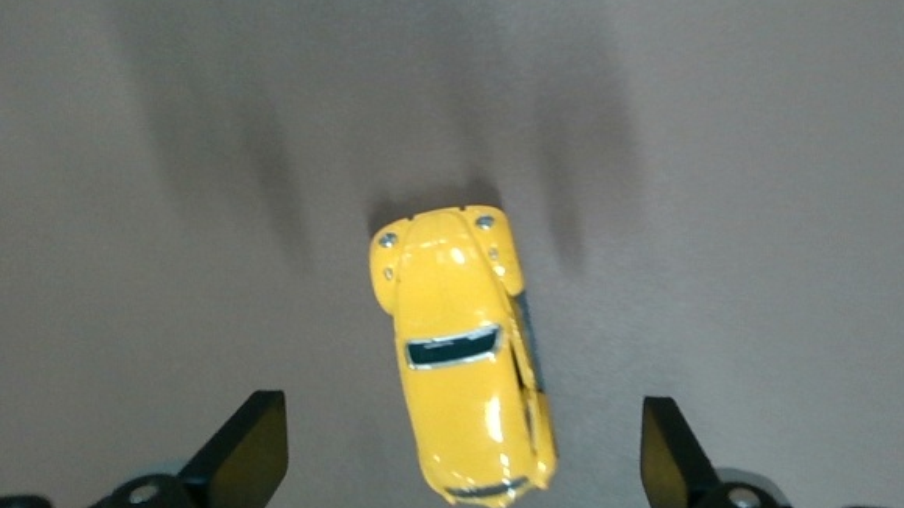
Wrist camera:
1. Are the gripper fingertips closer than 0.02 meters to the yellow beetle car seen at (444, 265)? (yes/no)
No
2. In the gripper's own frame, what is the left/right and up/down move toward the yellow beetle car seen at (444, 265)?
Left 0.007 meters, up 0.041 meters
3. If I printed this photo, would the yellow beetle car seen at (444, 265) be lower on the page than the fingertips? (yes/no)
No
